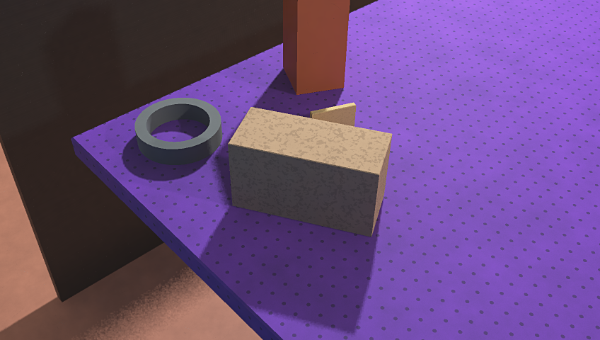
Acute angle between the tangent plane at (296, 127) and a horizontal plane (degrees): 0
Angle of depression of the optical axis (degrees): 41
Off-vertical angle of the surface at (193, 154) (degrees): 0
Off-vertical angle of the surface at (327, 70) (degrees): 0
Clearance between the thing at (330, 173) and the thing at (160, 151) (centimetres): 6
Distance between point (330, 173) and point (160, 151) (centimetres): 22
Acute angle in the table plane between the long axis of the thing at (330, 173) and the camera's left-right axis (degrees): 17
